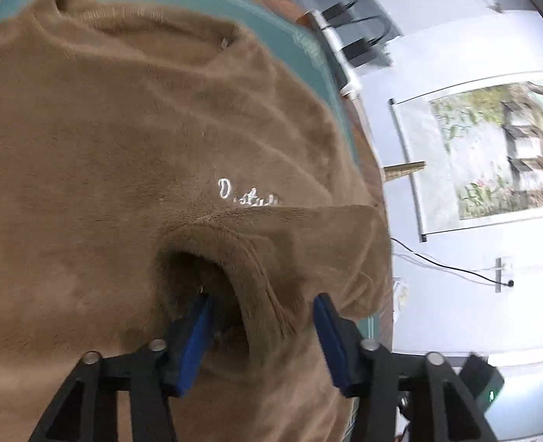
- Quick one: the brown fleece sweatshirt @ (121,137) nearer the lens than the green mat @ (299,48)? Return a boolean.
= True
